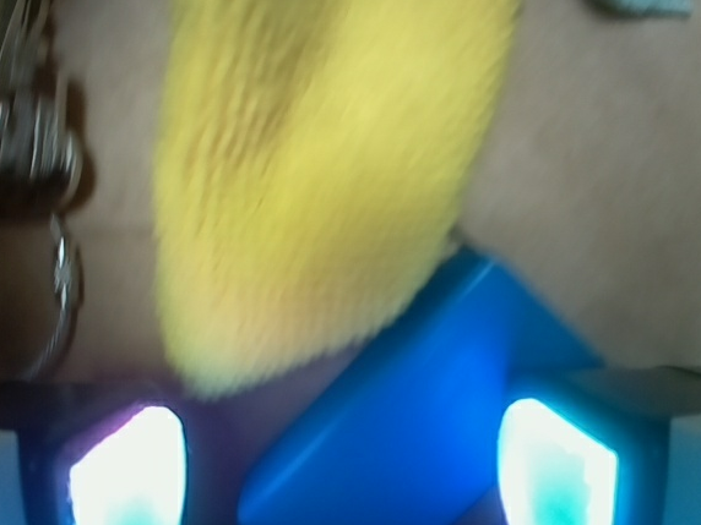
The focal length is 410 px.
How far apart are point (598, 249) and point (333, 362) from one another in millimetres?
61

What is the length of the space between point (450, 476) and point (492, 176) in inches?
2.34

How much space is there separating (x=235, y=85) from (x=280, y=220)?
21mm

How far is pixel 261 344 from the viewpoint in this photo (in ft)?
0.212

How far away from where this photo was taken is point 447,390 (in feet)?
0.232

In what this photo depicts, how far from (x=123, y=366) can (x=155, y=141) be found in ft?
0.156

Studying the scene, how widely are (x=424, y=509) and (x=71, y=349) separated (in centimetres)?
7.9

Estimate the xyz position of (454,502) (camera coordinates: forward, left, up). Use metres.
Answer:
(0.073, -0.019, -0.044)

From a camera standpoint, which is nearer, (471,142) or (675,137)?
(471,142)

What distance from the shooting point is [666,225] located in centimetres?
8.7

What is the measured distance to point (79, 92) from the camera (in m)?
0.076

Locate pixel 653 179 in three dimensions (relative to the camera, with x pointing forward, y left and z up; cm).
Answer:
(8.6, -6.6, 1.8)

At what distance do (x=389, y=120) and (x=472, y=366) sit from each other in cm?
4.3

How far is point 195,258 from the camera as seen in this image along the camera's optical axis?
0.063 meters

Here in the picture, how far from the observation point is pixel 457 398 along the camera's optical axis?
0.071 metres

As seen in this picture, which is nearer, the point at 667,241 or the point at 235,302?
the point at 235,302

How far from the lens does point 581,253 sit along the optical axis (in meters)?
0.087

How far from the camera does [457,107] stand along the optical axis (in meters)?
0.062

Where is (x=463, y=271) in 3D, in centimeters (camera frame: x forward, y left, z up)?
(7.1, -2.0, -0.1)

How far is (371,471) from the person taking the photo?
0.072 m

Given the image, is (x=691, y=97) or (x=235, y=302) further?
(x=691, y=97)
